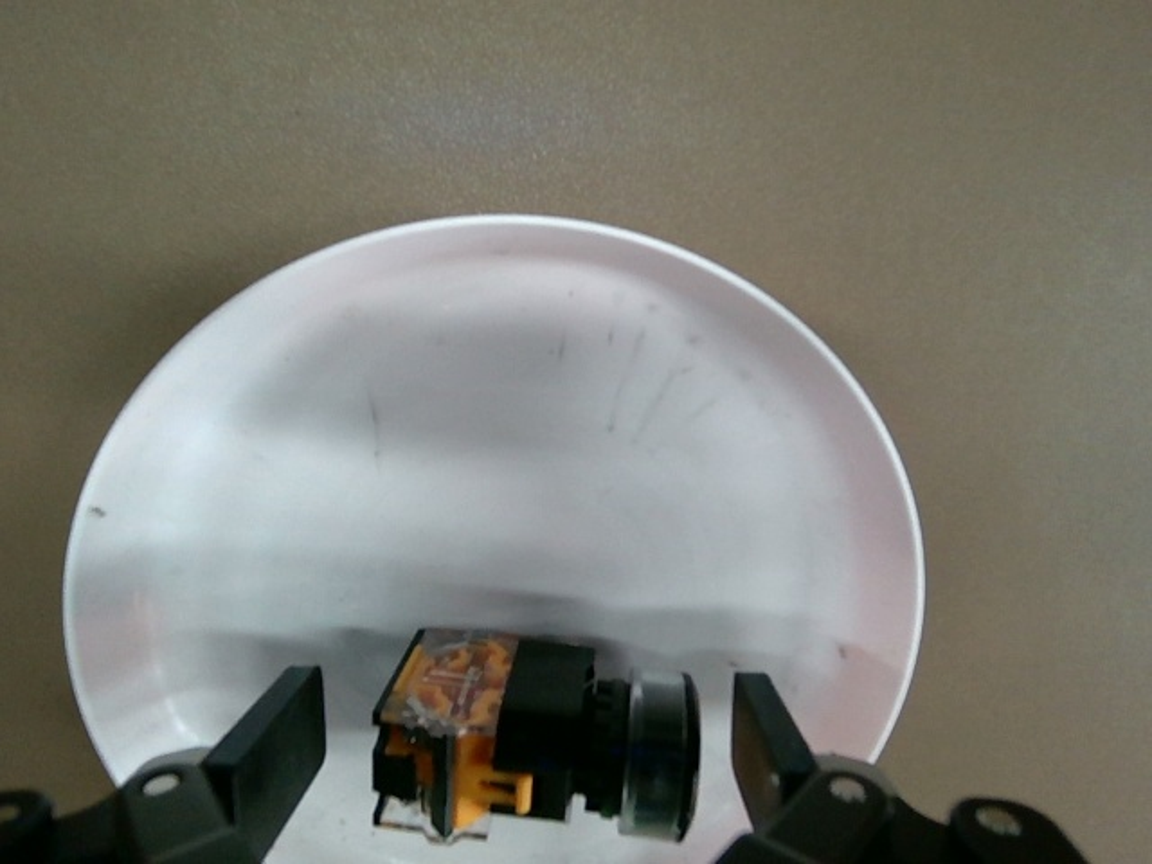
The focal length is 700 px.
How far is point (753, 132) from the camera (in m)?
0.146
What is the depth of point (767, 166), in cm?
14.8
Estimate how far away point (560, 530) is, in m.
0.165
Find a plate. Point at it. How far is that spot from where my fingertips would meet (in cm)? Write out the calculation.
Where the fingertips would meet: pixel (534, 688), depth ≈ 16.4 cm
Plate: pixel (522, 423), depth ≈ 15.7 cm
Forward = object depth − fingertip depth = 15.7 − 16.4 = -0.7 cm
Right of the fingertips ≈ -0.2 cm
Down from the fingertips ≈ -6.2 cm
Distance = √(forward² + right² + down²) = √((-0.7)² + (-0.2)² + (-6.2)²) = 6.2 cm
